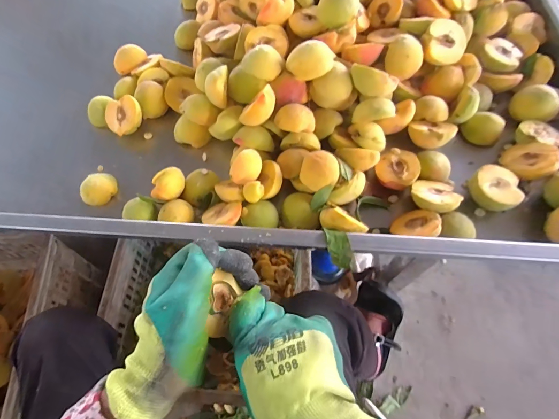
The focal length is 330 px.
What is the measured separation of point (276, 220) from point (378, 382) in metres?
0.522

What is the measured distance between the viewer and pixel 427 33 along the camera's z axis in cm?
54.8

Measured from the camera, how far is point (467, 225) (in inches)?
18.10

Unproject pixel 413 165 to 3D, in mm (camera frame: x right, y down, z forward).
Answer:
(191, -64, 496)

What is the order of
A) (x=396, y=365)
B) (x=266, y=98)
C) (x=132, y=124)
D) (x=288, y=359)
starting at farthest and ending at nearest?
1. (x=396, y=365)
2. (x=132, y=124)
3. (x=266, y=98)
4. (x=288, y=359)

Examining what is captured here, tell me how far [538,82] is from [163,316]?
680 mm

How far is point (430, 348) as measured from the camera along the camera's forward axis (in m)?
0.805

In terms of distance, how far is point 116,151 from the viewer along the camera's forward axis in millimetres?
548

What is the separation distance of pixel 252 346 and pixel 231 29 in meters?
0.562

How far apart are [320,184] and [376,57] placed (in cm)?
25.9

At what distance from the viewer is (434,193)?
18.63 inches

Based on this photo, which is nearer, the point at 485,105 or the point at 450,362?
the point at 485,105

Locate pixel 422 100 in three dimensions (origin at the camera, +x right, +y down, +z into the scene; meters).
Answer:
(0.222, -0.172, 0.543)

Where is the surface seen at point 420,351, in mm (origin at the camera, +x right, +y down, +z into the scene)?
(322, 330, 798)

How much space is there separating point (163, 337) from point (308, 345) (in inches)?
4.21

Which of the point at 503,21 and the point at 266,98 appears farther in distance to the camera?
the point at 503,21

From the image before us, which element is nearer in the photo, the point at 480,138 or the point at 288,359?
the point at 288,359

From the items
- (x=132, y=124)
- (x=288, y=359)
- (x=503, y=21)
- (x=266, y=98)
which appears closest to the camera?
(x=288, y=359)

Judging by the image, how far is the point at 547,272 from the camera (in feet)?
2.928

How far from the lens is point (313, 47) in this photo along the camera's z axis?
0.484 meters

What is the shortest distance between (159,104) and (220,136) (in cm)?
14.1

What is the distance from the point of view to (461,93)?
1.816 feet

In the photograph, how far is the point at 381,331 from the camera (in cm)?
69.4
